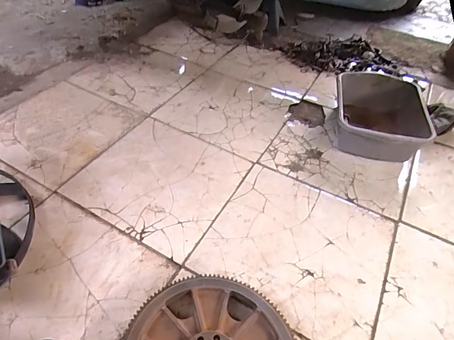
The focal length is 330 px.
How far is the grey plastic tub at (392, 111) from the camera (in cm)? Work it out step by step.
Endpoints: (335, 133), (436, 133)
Physical size: about 32.1 cm
Apparent size = 436 - 335 = 101 px
Depth = focal length * physical size / apparent size = 330 * 32.1 / 101 = 104.9 cm
